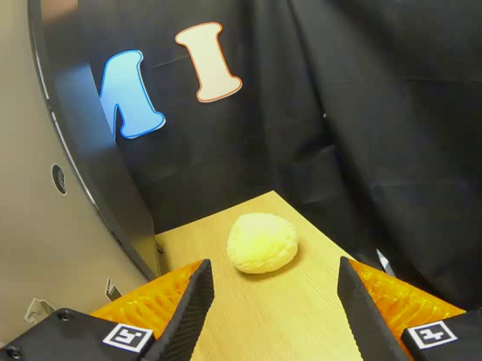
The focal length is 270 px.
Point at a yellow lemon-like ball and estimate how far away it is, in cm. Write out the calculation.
Location: (261, 248)
Opposite edges: (227, 243), (297, 243)
Size in the image = 297 - 227 = 70 px
Physical size: about 15.6 cm
Depth = focal length * physical size / size in the image = 270 * 15.6 / 70 = 60.2 cm
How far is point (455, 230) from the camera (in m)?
0.670
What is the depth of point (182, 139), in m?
0.843
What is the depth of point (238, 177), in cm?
95.1
